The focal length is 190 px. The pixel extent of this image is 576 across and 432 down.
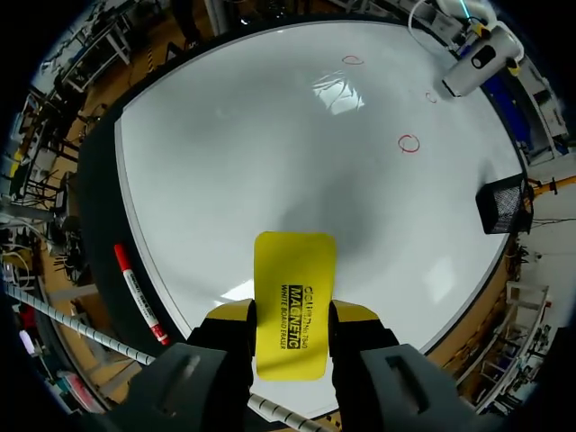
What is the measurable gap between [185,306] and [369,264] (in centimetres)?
20.5

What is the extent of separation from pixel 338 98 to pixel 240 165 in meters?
0.15

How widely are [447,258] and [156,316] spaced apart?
38.8 cm

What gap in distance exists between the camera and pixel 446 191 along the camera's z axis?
7.68 inches

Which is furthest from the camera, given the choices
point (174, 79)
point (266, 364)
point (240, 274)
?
point (174, 79)

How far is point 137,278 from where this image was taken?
0.571 feet

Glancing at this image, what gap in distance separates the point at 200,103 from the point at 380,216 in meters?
0.26

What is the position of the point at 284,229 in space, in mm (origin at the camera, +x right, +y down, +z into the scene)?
(-7, 8, 183)

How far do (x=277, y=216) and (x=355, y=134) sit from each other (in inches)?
5.13

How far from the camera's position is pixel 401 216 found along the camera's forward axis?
189 mm

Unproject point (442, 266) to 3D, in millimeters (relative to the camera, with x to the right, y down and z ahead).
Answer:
(196, 61, 186)

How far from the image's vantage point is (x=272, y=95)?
19.7 cm

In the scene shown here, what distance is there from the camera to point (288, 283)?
9.9cm

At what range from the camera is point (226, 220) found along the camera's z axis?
18.1 cm

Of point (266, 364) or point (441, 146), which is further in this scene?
point (441, 146)

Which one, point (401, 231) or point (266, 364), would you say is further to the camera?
point (401, 231)

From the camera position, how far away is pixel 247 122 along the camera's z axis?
192 millimetres

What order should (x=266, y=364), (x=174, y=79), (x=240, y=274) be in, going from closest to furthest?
(x=266, y=364), (x=240, y=274), (x=174, y=79)

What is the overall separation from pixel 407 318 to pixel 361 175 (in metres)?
0.18

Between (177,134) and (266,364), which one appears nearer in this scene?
(266,364)

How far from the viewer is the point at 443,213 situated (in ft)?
0.63

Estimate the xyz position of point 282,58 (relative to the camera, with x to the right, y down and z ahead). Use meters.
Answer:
(-0.015, -0.238, 0.204)

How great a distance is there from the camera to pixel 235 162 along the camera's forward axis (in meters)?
0.19
